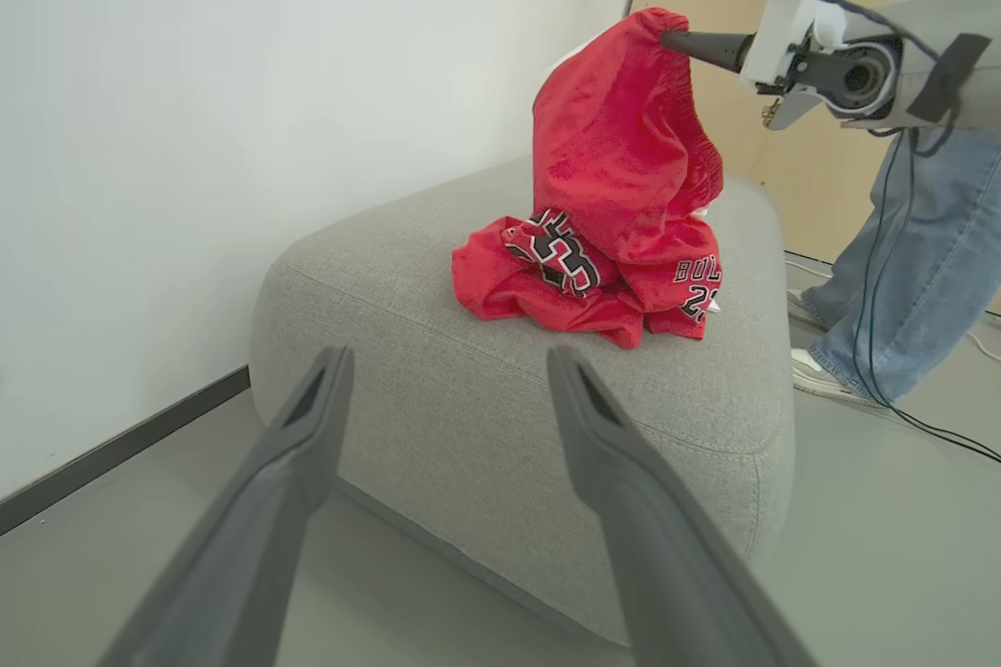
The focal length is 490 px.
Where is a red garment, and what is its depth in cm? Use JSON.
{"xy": [601, 267], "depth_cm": 43.2}
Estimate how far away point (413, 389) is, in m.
0.468
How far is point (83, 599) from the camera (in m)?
0.531
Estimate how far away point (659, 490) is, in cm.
7.0
